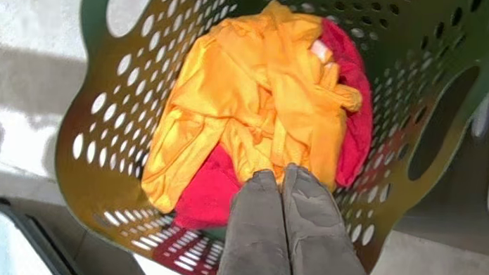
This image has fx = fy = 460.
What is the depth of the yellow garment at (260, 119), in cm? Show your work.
Actual size ≈ 21.5 cm
Edges: (172, 91), (341, 145)
Apparent size = sqrt((341 - 172)^2 + (145 - 91)^2) = 177 px
Distance = focal length * actual size / apparent size = 460 * 21.5 / 177 = 55.9 cm
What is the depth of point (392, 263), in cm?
68.1
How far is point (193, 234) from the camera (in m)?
0.595
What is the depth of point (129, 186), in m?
0.550
